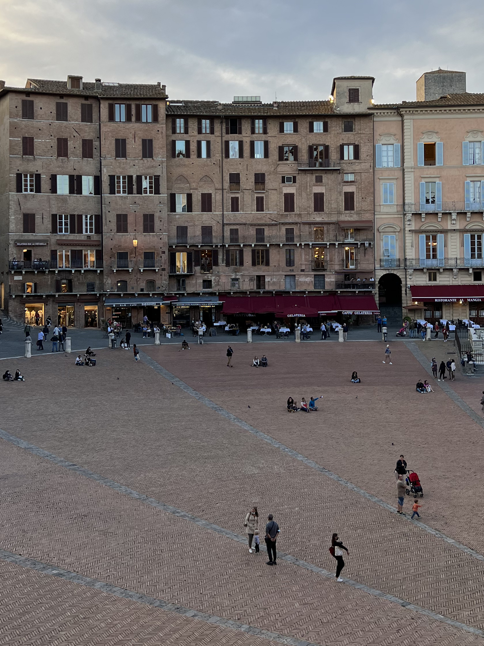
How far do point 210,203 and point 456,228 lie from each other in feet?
67.0

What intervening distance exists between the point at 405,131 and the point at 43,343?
3309 centimetres

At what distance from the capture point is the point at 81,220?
59481 millimetres

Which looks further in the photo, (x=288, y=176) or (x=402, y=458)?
(x=288, y=176)

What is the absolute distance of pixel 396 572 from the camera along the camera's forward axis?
51.8 ft

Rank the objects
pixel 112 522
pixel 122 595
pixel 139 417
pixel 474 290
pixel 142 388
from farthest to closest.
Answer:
pixel 474 290, pixel 142 388, pixel 139 417, pixel 112 522, pixel 122 595

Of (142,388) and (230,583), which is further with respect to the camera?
(142,388)

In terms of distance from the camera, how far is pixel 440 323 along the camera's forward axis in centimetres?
5554

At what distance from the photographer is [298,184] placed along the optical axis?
199ft

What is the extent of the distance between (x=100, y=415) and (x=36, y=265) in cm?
2946

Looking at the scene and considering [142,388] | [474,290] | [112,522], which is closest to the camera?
[112,522]

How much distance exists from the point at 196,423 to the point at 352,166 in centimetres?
3653

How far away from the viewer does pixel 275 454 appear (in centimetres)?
2531

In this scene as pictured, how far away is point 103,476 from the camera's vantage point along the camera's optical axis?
22774 mm

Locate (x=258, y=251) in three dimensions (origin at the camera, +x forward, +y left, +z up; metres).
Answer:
(61.27, -1.41, 6.01)

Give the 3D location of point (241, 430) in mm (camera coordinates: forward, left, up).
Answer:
(28888, -14, -4047)

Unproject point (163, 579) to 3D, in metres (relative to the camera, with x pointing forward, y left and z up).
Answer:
(15.61, 1.55, -5.14)

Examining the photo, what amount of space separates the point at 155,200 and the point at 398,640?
1981 inches

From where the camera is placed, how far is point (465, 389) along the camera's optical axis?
121 feet

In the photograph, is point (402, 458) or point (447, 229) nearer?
point (402, 458)

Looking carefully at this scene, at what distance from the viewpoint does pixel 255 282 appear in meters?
61.4

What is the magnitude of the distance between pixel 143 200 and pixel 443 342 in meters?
26.3

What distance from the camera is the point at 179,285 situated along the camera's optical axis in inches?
2414
